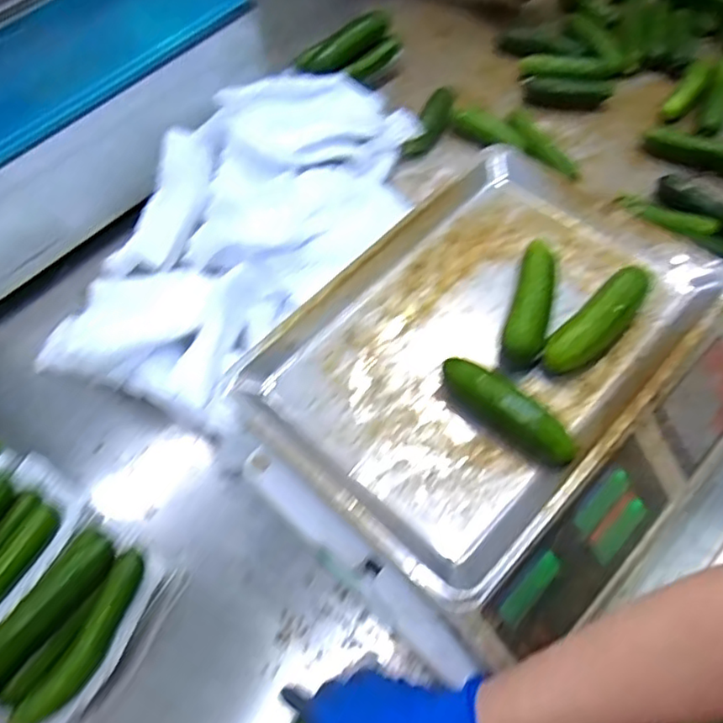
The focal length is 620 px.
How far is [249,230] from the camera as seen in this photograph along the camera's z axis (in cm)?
69.4

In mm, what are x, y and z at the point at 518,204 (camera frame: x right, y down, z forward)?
(139, -139, 549)

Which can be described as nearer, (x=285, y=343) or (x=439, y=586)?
(x=439, y=586)

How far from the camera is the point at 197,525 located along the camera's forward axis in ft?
1.982

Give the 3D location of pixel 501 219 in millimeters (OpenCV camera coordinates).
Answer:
(126, -128, 556)

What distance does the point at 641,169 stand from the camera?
822 mm

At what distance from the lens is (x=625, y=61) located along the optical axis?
0.898 m

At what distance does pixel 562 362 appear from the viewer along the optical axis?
0.451m

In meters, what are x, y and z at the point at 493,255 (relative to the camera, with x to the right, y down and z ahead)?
(0.113, -0.091, 0.531)

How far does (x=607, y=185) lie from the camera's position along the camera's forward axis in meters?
0.823

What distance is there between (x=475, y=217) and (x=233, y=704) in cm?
47.5

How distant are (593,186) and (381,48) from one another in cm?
37.5

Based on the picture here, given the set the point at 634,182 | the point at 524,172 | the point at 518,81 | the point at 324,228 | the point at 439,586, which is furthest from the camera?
the point at 518,81

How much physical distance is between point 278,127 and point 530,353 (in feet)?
1.536

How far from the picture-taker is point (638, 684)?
334mm

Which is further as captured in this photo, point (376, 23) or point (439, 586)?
point (376, 23)

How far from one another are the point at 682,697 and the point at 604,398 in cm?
19.3

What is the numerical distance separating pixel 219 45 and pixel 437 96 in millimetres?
294

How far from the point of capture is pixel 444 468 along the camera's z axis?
434mm

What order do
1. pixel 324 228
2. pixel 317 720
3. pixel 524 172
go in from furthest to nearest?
pixel 324 228
pixel 524 172
pixel 317 720

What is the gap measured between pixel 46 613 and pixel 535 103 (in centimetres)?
84.7

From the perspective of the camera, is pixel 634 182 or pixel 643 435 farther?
pixel 634 182

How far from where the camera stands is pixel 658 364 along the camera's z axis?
1.498ft
